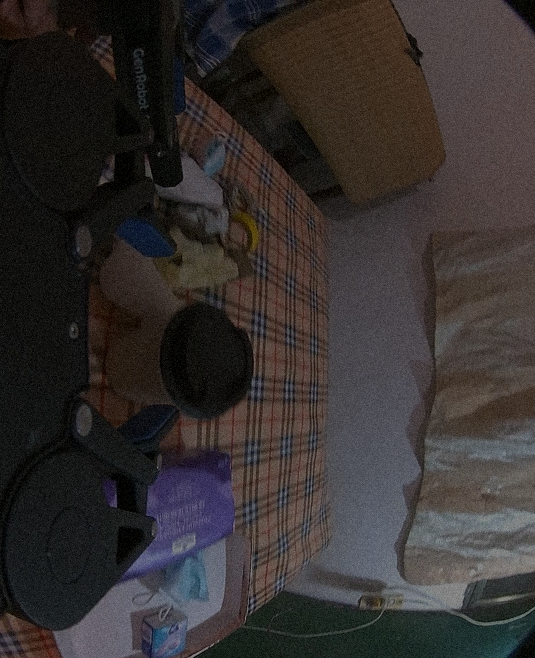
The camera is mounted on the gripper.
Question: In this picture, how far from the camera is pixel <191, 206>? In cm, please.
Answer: Approx. 34.3 centimetres.

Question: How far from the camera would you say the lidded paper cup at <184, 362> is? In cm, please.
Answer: Approx. 19.1 centimetres.

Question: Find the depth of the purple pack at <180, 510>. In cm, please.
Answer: Approx. 22.4 centimetres.

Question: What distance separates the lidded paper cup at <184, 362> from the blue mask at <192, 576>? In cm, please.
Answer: Approx. 24.5 centimetres.

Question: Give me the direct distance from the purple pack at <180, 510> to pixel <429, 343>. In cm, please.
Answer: Approx. 100.9 centimetres.

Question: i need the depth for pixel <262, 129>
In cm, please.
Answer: Approx. 140.2 centimetres.

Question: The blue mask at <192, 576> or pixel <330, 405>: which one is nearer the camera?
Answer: The blue mask at <192, 576>.

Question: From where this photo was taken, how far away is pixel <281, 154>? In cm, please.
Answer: Approx. 151.3 centimetres.

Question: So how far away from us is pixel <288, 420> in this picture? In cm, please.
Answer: Approx. 52.3 centimetres.

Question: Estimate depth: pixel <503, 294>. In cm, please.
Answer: Approx. 76.0 centimetres.

